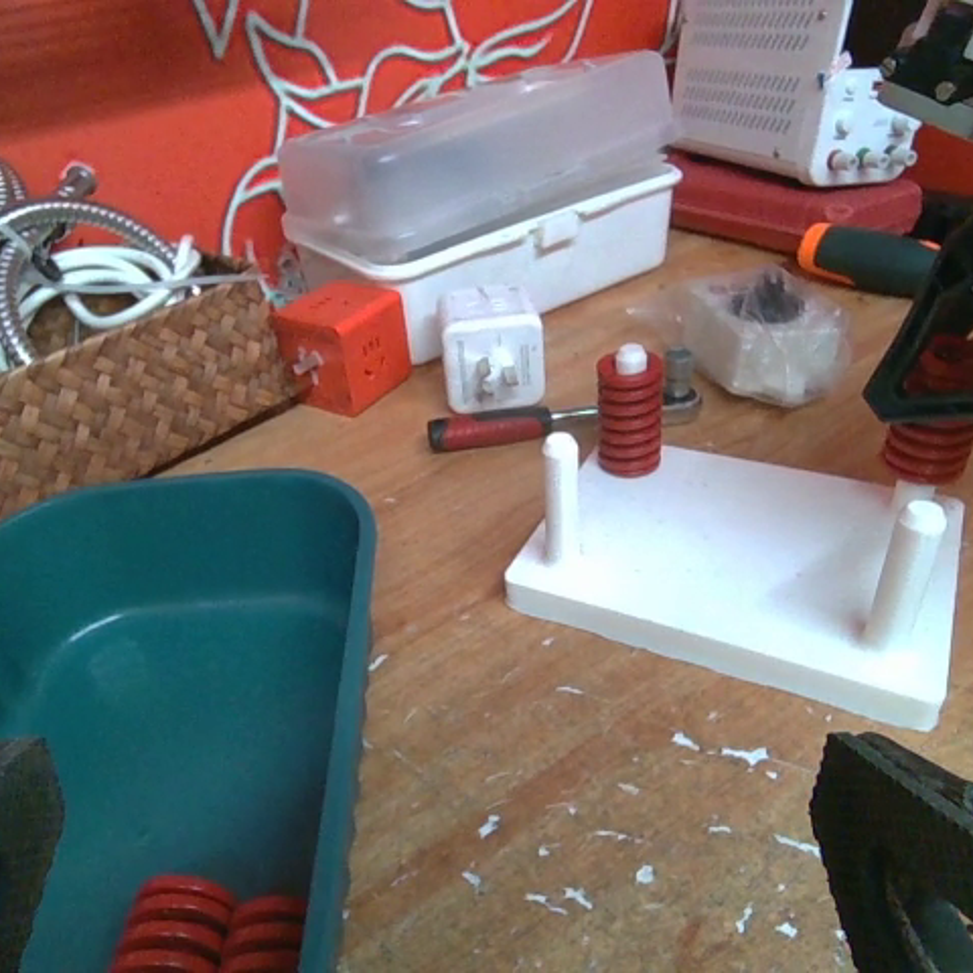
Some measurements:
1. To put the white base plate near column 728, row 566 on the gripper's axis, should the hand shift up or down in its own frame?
Down
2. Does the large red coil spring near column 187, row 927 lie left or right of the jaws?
Left
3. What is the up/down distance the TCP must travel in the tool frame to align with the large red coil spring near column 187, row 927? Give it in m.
Down: 0.120 meters
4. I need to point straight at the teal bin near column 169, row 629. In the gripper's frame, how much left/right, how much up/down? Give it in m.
Left: 0.115 meters; down: 0.127 meters
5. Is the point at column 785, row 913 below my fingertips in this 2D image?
Yes
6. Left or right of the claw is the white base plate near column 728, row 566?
Right
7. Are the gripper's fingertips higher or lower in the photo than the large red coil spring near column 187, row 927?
Higher
